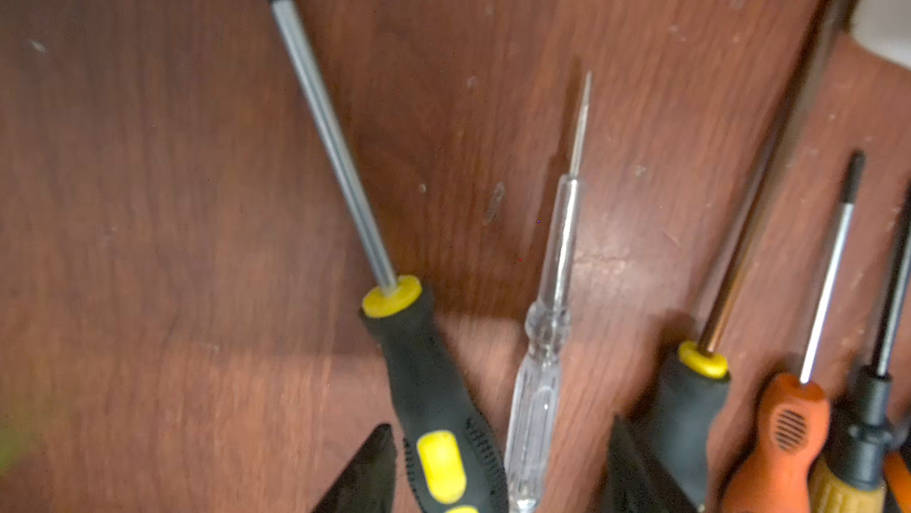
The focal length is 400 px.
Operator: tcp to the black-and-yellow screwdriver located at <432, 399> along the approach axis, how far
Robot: 0.008 m.
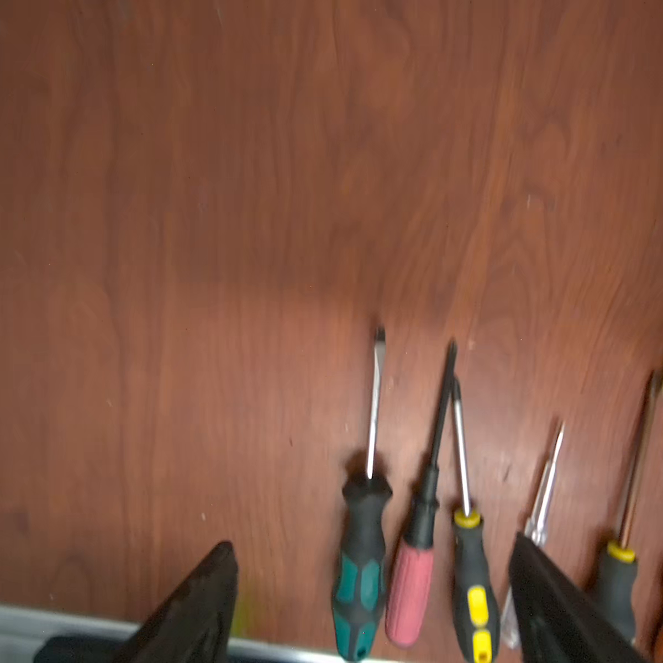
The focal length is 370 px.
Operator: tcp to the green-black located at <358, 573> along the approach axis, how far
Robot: 0.066 m.
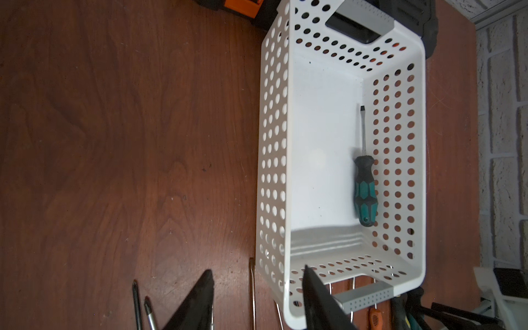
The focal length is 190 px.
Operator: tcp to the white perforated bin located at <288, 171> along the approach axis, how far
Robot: 0.076 m.
